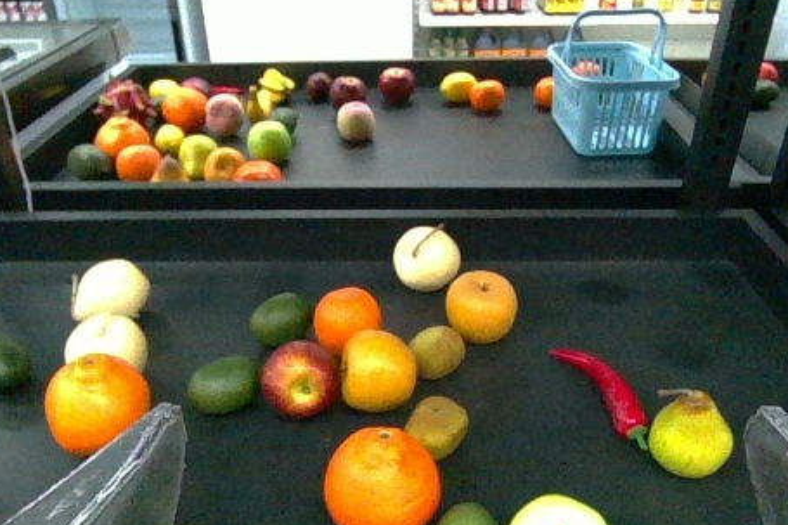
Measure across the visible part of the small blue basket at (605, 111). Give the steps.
Real size: about 25.2 cm
Edge pixels: (555, 86), (677, 78)
Size in the image = sqrt((677 - 555)^2 + (86 - 78)^2) = 122 px
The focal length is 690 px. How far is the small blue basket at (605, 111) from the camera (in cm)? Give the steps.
Distance from the camera = focal length * real size / size in the image = 690 * 25.2 / 122 = 142.5 cm
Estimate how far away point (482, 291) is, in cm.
83.5
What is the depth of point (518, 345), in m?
0.841
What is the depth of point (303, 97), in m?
1.733
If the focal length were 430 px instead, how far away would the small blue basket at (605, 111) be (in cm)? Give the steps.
Distance from the camera = focal length * real size / size in the image = 430 * 25.2 / 122 = 88.8 cm
